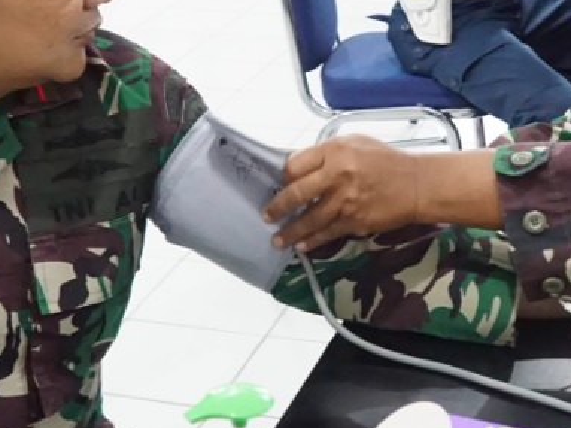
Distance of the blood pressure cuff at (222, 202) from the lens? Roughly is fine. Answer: ~2.0 m
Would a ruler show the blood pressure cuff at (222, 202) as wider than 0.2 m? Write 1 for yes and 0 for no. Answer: 0
